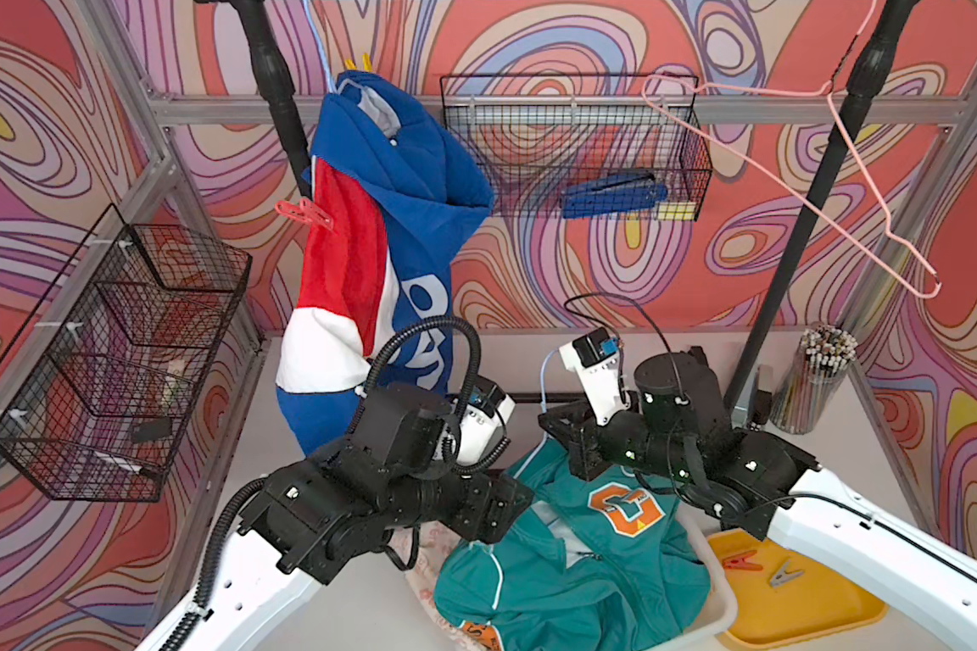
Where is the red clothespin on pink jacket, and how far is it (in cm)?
(739, 562), 91.6 cm
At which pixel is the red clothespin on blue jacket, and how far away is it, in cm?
(305, 213), 54.3 cm
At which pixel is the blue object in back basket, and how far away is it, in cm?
(624, 191), 92.1 cm
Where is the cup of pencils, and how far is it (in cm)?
(824, 354), 94.7 cm
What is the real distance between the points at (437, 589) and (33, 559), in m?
0.476
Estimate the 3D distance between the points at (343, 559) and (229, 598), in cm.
8.0
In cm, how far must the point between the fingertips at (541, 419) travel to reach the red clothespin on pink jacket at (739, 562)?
41.9
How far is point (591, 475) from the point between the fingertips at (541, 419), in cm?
10.9
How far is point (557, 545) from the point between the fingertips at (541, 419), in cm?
14.5
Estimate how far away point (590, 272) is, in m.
1.172
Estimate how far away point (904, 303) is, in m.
1.097
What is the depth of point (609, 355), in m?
0.620
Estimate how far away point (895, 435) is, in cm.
112.7
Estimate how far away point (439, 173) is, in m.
0.718
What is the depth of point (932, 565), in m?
0.455
